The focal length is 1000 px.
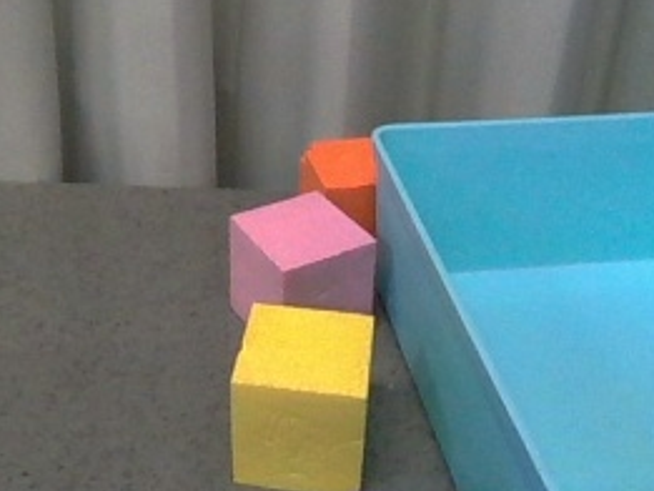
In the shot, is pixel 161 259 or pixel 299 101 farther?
pixel 299 101

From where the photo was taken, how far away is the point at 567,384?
0.534 m

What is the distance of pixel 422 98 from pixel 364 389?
36.5cm

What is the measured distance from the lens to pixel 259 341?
45.2cm

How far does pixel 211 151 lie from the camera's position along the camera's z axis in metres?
0.704

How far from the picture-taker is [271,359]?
1.450 ft

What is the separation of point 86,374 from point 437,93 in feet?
1.166

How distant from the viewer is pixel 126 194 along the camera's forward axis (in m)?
0.687

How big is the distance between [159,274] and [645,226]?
29.7 cm

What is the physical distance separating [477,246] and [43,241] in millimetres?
271

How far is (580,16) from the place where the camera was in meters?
0.668

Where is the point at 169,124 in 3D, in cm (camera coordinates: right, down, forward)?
(-10.9, -8.4, 67.9)

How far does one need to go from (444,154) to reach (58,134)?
0.286 metres

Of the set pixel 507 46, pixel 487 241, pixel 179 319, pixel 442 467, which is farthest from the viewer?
pixel 507 46

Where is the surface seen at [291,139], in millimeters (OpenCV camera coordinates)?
(-26, -78, 727)

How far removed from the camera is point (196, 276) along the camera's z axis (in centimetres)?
60.5

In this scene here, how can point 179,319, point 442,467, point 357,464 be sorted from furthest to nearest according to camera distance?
point 179,319, point 442,467, point 357,464

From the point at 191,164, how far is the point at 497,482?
0.372 metres

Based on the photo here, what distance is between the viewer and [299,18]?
26.55 inches

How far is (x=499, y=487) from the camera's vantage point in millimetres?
396

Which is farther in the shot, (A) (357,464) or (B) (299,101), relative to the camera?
(B) (299,101)

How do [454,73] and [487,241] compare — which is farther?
[454,73]

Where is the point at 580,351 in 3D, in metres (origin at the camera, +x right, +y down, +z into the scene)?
(0.135, 0.057, 0.559)
